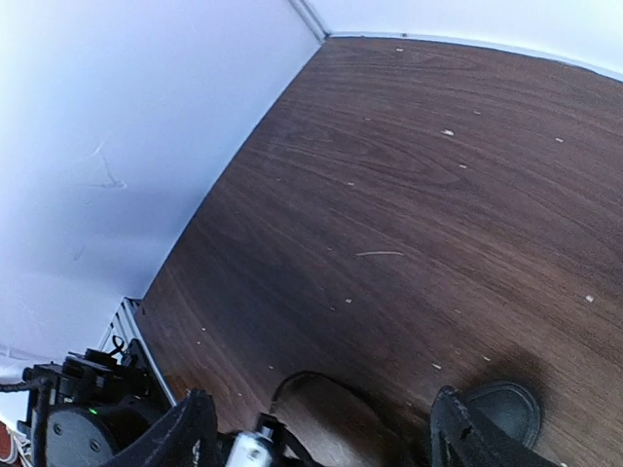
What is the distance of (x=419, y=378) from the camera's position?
284mm

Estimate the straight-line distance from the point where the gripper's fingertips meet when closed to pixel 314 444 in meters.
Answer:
0.274

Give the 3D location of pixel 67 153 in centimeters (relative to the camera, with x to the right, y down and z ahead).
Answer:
(-41.4, -13.0, 43.0)

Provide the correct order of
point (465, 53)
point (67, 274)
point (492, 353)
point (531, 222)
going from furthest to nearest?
point (67, 274)
point (465, 53)
point (531, 222)
point (492, 353)

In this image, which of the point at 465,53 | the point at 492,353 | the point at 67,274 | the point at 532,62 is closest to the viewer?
the point at 492,353

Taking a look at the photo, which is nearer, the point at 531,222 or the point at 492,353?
the point at 492,353

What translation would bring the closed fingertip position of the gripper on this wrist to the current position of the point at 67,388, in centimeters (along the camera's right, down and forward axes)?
(-19.7, 6.9, 9.5)

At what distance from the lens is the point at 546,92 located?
1.050ft

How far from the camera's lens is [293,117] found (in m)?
0.550

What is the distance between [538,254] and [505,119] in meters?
0.175

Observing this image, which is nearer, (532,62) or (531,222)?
(531,222)

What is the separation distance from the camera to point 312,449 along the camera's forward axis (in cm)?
30.2

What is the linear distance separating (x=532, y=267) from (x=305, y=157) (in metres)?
0.348

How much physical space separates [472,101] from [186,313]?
521mm

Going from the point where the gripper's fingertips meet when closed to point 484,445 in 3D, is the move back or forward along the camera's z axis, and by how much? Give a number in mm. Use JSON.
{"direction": "back", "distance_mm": 35}

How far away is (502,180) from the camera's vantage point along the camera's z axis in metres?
0.317

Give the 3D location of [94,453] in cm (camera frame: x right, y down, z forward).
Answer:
(-11.9, 11.9, 12.1)

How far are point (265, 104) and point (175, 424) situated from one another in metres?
0.662

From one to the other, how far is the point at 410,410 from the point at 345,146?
34.6 cm

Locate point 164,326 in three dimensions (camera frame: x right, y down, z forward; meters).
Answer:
(-0.260, 0.162, 0.507)

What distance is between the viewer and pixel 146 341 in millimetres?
519

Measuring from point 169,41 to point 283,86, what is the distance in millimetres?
264

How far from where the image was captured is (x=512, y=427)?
0.188 metres

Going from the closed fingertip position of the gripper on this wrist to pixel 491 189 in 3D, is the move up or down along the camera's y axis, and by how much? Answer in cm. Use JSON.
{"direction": "up", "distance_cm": 10.0}

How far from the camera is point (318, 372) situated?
1.115ft

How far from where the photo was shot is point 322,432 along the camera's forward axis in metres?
0.306

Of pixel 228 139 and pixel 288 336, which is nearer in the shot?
pixel 288 336
